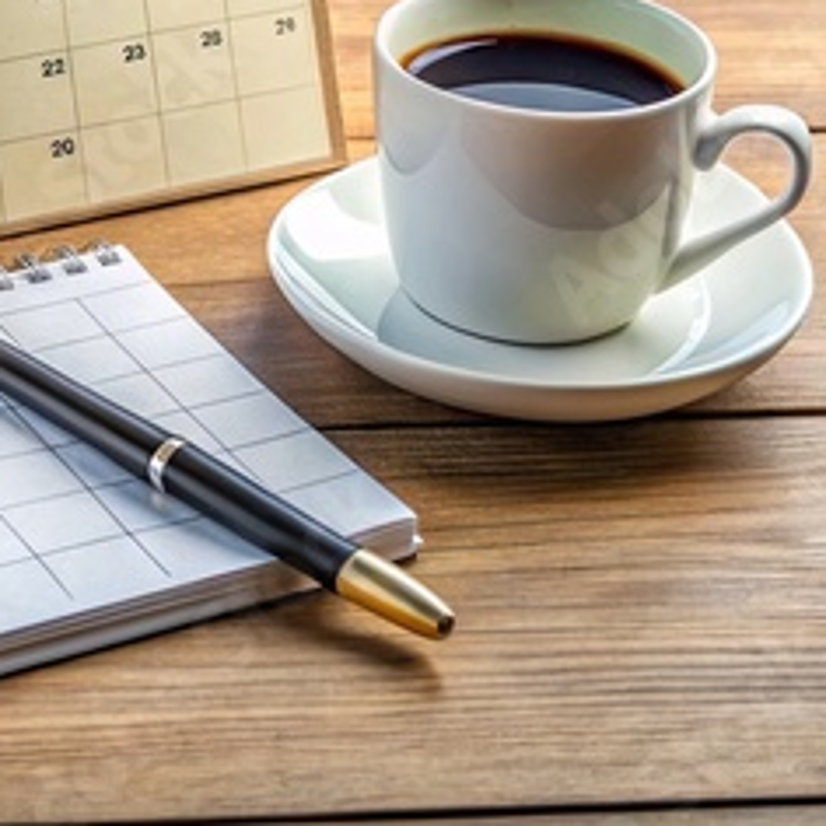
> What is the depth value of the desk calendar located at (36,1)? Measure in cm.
~99.5 cm
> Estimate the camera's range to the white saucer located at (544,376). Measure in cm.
~91.4 cm
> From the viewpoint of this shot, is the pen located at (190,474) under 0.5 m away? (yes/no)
no
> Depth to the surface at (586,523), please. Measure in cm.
~87.0 cm
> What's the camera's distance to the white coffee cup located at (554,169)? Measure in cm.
~89.0 cm
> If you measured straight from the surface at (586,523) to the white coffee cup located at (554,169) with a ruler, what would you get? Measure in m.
~0.090 m
